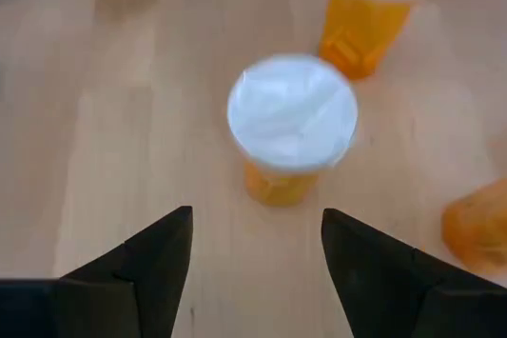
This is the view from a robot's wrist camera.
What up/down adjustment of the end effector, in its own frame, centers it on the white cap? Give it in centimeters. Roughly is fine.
up 4 cm
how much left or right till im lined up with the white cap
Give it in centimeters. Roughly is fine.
right 1 cm
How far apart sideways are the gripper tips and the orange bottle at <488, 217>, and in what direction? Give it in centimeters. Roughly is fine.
right 10 cm
